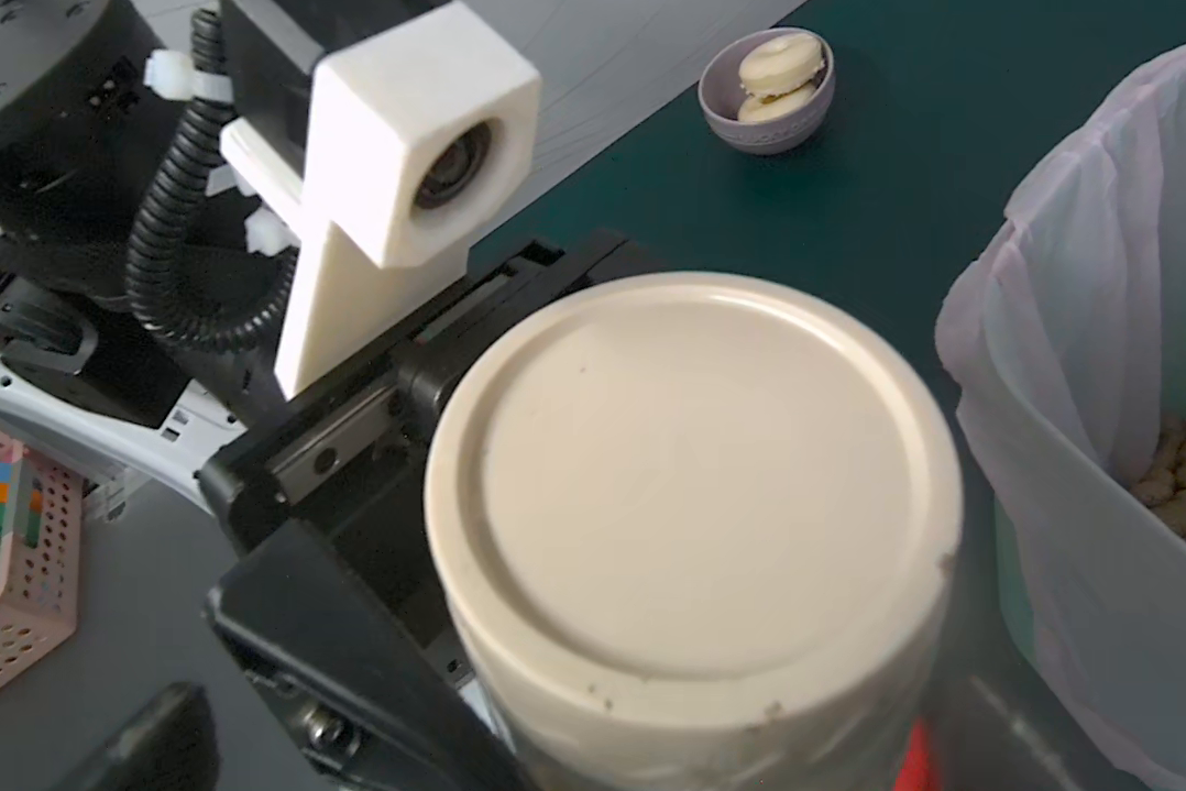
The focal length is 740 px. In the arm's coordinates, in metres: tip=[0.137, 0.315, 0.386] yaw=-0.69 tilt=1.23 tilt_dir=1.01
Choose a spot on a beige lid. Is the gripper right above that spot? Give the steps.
Beige lid: pixel (693, 478)
Spot straight below the gripper: (574, 725)
Gap right in the picture ≈ 0.020 m
Gap up in the picture ≈ 0.028 m
Picture right, in the arm's axes = (cos(yaw), sin(yaw)) = (cos(-0.69), sin(-0.69)) = (0.771, -0.637)
Picture up, in the arm's axes = (-sin(yaw), cos(yaw)) = (0.637, 0.771)
Move = gap right · picture right + gap up · picture up = 0.020 · (0.771, -0.637) + 0.028 · (0.637, 0.771) = (0.033, 0.009) m
Goal = tip + move = (0.137, 0.315) + (0.033, 0.009) = (0.170, 0.324) m
Length of the move = √(0.033² + 0.009²) = 0.034 m
Lined up (within 0.02 m)? 0.034 ≥ 0.02, so no
